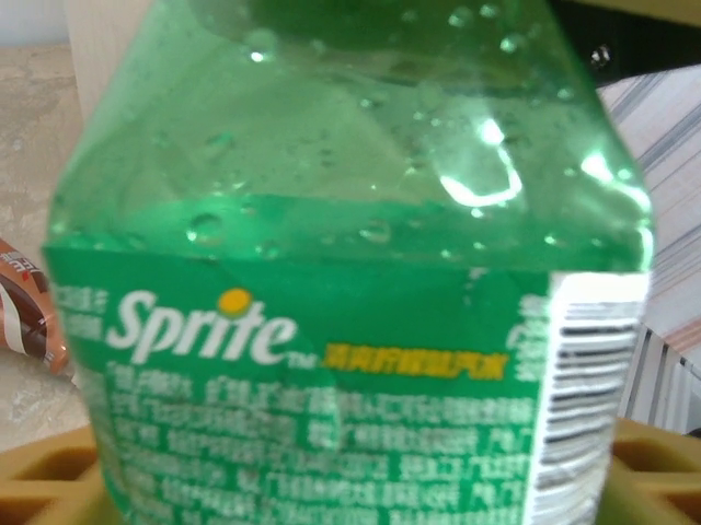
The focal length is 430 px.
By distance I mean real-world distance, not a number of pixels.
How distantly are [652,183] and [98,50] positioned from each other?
2.145ft

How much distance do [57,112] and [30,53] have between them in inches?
4.28

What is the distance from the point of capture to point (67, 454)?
0.071 m

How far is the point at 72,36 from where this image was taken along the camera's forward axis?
30.5cm

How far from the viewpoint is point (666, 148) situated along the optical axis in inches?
21.66

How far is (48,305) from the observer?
0.293 m

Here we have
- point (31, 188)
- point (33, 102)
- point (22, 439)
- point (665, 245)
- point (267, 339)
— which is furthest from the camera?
point (665, 245)

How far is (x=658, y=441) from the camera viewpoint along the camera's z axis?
0.218ft

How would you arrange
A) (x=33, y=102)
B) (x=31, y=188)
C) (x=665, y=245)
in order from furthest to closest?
1. (x=665, y=245)
2. (x=33, y=102)
3. (x=31, y=188)

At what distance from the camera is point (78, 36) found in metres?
0.299

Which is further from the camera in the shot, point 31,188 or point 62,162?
point 62,162

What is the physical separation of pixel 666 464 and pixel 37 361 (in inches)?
14.50

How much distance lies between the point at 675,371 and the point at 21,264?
784mm

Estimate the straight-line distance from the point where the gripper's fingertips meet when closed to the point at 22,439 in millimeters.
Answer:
293

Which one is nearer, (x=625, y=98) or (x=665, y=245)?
(x=625, y=98)

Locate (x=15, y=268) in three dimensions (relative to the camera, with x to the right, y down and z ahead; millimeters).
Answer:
(-226, 6, 288)

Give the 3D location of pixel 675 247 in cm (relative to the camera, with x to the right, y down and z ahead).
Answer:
(46.0, -1.7, 59.0)

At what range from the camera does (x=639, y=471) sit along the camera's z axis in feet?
0.212

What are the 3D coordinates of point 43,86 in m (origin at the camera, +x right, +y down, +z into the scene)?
(-0.339, -0.194, 0.473)

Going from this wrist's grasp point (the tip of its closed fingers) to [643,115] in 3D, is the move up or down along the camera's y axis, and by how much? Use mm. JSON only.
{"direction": "up", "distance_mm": 223}

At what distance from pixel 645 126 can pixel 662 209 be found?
11.7 cm

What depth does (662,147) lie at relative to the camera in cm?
55.3

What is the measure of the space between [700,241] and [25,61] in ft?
2.871

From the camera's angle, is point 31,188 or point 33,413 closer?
point 33,413

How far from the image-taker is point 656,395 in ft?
1.839

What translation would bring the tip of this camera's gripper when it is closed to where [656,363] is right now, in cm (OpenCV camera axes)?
(44.5, 11.5, 51.2)

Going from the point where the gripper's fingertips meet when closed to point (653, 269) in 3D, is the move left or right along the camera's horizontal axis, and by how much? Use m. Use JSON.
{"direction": "right", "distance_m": 0.446}
